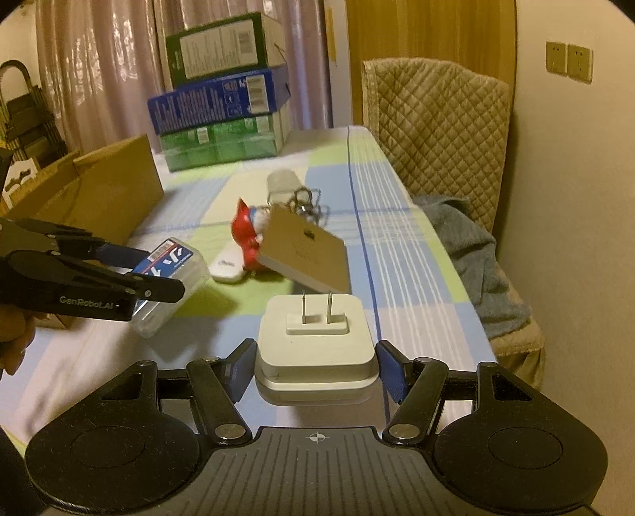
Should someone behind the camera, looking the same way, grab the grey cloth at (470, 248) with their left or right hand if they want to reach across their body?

Left

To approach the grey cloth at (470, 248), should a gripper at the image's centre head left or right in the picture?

Right

